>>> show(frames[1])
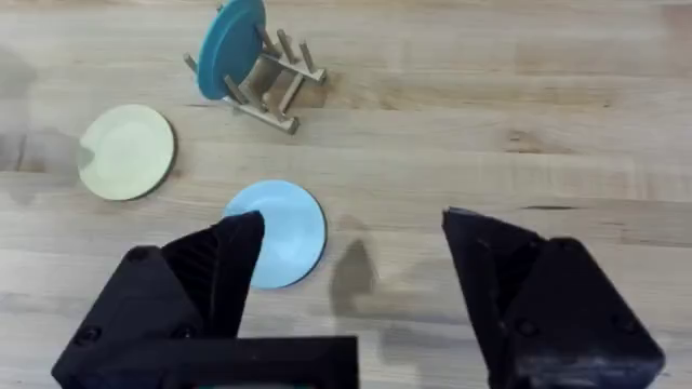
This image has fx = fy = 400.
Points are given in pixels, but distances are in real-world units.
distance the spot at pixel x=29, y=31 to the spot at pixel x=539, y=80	0.636 m.
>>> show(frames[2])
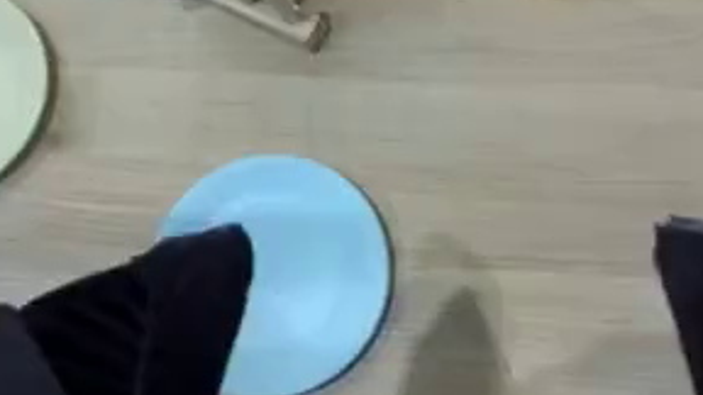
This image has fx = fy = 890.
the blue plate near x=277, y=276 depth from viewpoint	0.426 m.
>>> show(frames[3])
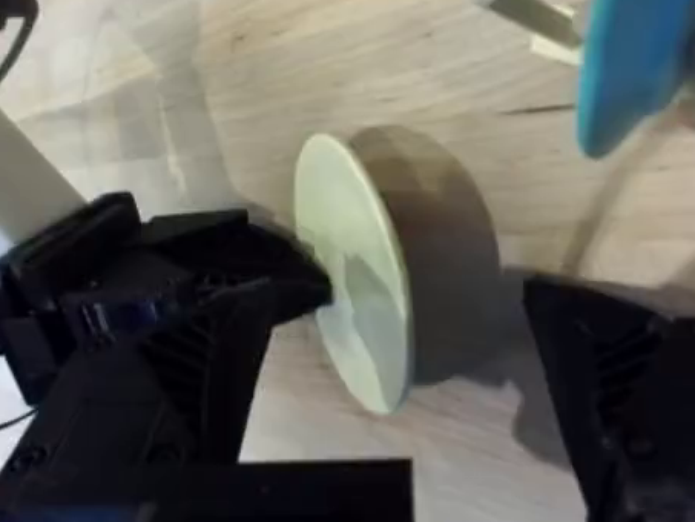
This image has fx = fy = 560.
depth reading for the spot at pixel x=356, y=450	0.283 m.
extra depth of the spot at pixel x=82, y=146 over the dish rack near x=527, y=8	0.307 m.
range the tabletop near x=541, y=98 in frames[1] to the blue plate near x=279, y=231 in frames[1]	0.318 m.
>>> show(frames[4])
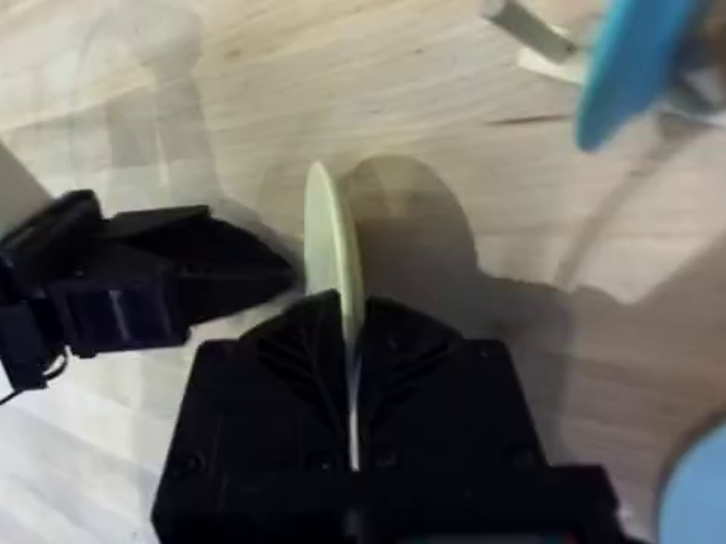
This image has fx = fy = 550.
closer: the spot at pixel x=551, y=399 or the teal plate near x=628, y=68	The teal plate near x=628, y=68.
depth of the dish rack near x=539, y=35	0.161 m.
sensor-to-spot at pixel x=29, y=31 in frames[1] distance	0.514 m.
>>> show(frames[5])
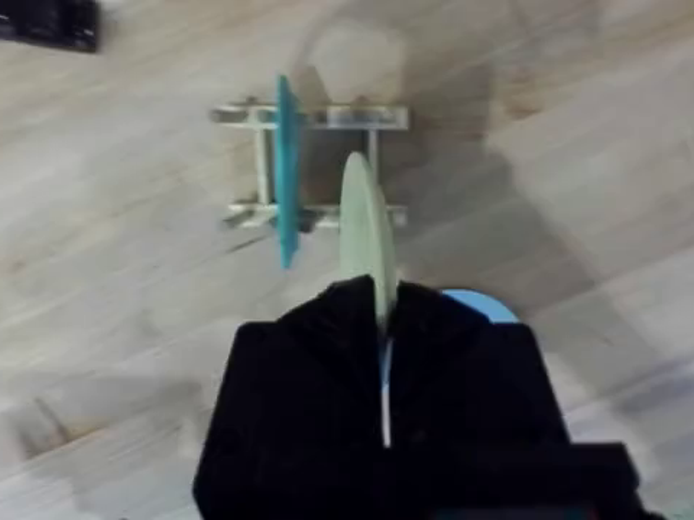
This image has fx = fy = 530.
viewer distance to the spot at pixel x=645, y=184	0.367 m.
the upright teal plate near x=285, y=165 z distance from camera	0.270 m.
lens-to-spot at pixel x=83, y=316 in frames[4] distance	0.235 m.
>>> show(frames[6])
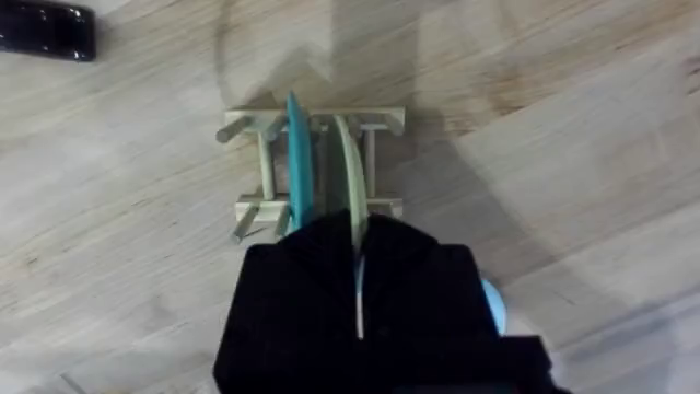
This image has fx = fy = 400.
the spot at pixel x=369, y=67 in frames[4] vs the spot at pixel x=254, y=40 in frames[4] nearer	The spot at pixel x=369, y=67 in frames[4].
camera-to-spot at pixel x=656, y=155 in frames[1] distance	0.407 m.
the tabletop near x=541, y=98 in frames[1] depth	0.431 m.
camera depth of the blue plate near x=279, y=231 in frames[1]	0.419 m.
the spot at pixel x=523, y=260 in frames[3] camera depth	0.205 m.
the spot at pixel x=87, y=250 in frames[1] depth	0.440 m.
